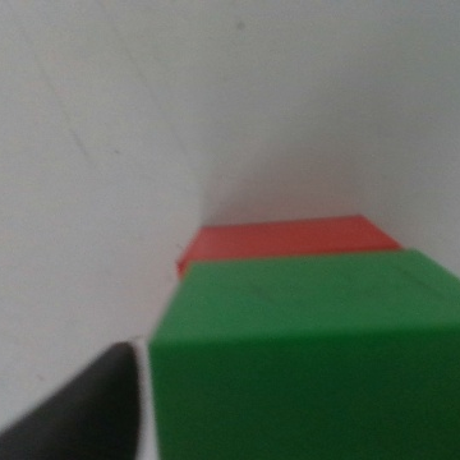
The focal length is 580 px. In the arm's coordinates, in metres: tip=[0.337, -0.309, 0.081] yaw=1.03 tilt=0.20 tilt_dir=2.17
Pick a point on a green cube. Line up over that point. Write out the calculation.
Green cube: pixel (332, 357)
Going straight down, the gripper lands at: (298, 380)
Offset right in the picture ~ 0.004 m
Offset up in the picture ~ 0.012 m
Picture right, in the arm's axes = (cos(yaw), sin(yaw)) = (cos(1.03), sin(1.03)) = (0.515, 0.857)
Picture up, in the arm's axes = (-sin(yaw), cos(yaw)) = (-0.857, 0.515)
Move = offset right * picture right + offset up * picture up = 0.004 * (0.515, 0.857) + 0.012 * (-0.857, 0.515) = (-0.008, 0.010) m
New position = tip + move = (0.337, -0.309) + (-0.008, 0.010) = (0.329, -0.299) m
Distance to move = sqrt((-0.008)**2 + 0.010**2) = 0.013 m
Already lined up (within 0.02 m)? 0.013 < 0.02, so yes
